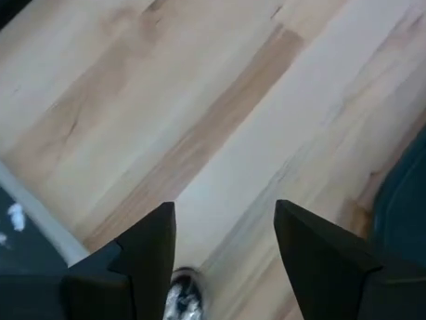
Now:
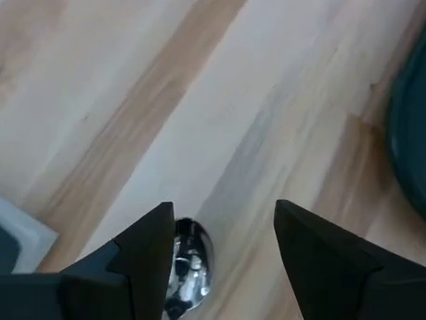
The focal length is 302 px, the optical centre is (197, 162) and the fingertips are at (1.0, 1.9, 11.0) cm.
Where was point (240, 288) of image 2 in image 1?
out of view
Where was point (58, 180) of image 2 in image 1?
[102, 217]
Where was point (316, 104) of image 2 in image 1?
[318, 184]
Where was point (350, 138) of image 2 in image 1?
[344, 217]
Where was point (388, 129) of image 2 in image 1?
[374, 210]
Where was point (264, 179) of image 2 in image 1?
[264, 240]
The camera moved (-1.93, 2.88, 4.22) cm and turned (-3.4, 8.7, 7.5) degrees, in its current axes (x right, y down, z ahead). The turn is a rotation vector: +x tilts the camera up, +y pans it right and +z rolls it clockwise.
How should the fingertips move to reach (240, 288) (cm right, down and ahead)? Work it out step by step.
Same point in image 1: out of view, so can't triangulate
Depth by eye ≈ 16.7 cm
Right of the camera = (x - centre x) * depth / focal length = (240 - 197) * 16.7 / 302 = 2.4 cm
Down from the camera = (y - centre y) * depth / focal length = (288 - 162) * 16.7 / 302 = 7.0 cm
Offset = (right, down, depth) - fingertips = (2.4, 7.0, 16.7) - (1.0, 1.9, 11.0) = (1.4, 5.1, 5.7) cm
Would the fingertips close on that exact spot? no
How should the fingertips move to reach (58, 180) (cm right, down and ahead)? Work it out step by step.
Same point in image 1: (102, 217)
Lens distortion: small
With the camera's turn undone = (102, 217) rotated by (3.4, -8.7, -7.5) degrees = (58, 217)
Shift in y = 217 - 180 = 37 px
Pixels from centre = 217 - 162 = 55 px
Depth = (focal length * move down - pixels from centre * move ahead) / shift = (302 * 2.88 - 55 * 4.22) / 37 = (869.76 - 232.1) / 37 = 637.66 / 37 = 17.2 cm
Right of the camera = (x - centre x) * depth / focal length = (58 - 197) * 17.2 / 302 = -7.9 cm
Down from the camera = (y - centre y) * depth / focal length = (180 - 162) * 17.2 / 302 = 1.0 cm
Offset = (right, down, depth) - fingertips = (-7.9, 1.0, 17.2) - (1.0, 1.9, 11.0) = (-8.9, -0.9, 6.2) cm
Would the fingertips close on that exact spot? no
